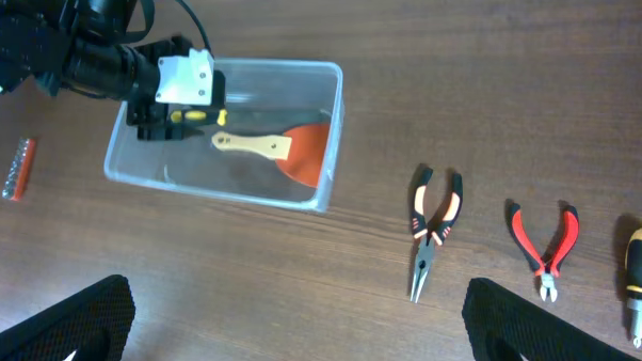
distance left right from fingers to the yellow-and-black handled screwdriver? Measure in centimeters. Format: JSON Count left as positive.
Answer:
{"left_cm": -35.2}
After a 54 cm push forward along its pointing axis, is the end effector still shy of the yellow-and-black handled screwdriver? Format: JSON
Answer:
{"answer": false}
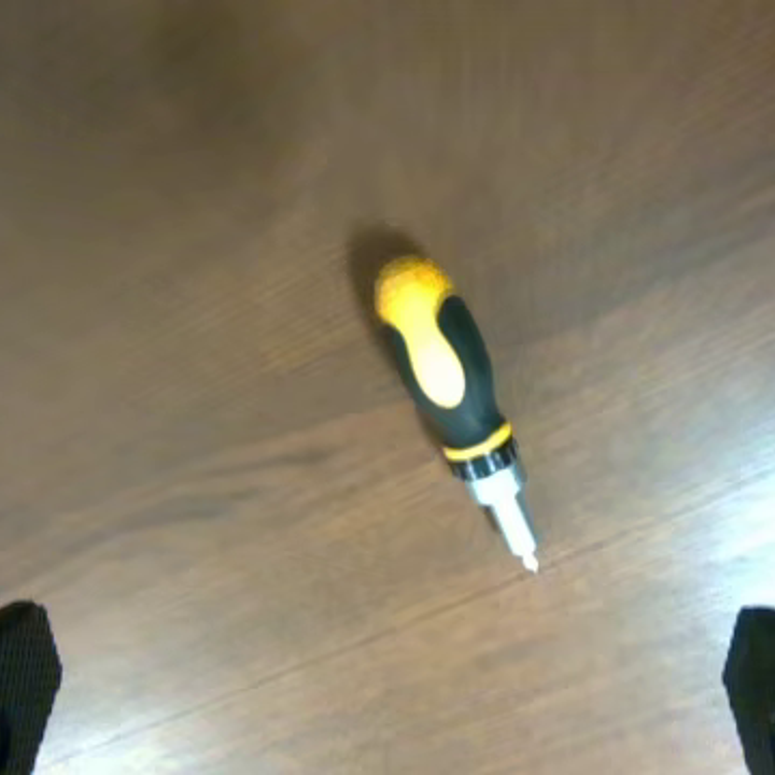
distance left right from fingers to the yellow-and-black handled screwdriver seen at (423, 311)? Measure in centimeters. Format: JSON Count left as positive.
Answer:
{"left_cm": -1.0}
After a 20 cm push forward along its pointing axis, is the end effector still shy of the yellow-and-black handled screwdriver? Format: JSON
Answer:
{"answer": false}
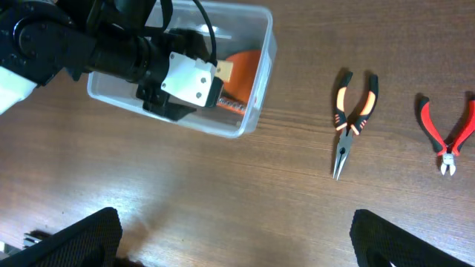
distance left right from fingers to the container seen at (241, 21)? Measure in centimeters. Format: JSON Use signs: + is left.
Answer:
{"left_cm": -0.7}
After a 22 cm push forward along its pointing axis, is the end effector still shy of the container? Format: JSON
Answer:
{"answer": true}
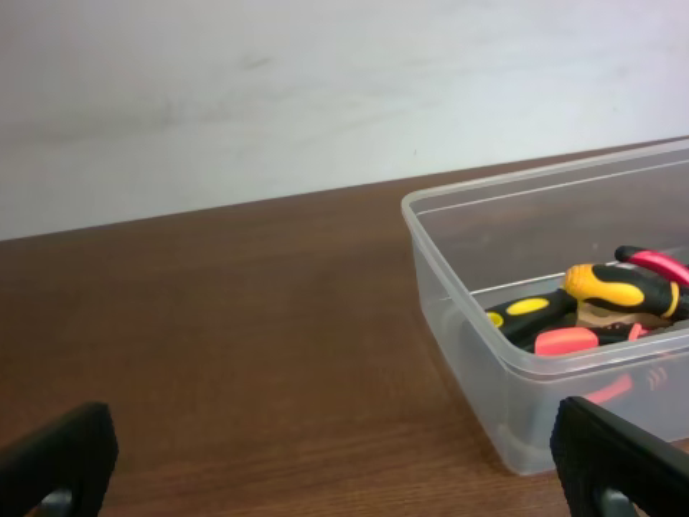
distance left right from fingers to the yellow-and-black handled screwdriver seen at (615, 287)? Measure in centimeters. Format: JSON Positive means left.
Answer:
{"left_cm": -18.6}
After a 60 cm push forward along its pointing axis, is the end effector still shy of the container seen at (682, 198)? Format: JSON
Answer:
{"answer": false}
